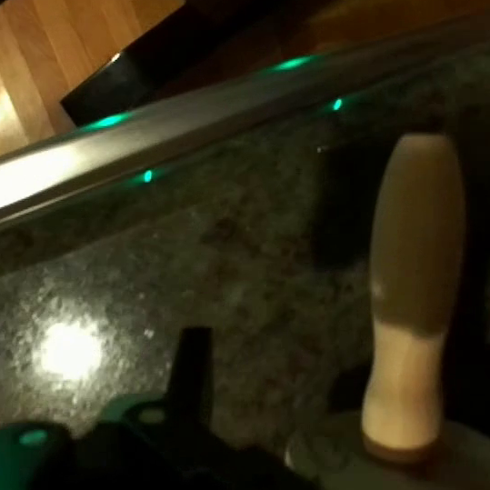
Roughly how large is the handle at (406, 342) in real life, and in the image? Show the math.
Real size ≈ 8.6 cm
Edges: (395, 461), (428, 135)
Apparent size = √((428 − 395)² + (461 − 135)²) = 328 px
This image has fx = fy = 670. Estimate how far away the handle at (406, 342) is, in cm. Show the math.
Depth = focal length × real size / apparent size = 670 × 8.6 / 328 = 17.6 cm
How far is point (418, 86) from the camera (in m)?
0.195
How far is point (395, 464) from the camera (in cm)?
17.6
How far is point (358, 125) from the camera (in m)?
0.199
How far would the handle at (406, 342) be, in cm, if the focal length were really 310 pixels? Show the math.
Depth = focal length × real size / apparent size = 310 × 8.6 / 328 = 8.1 cm
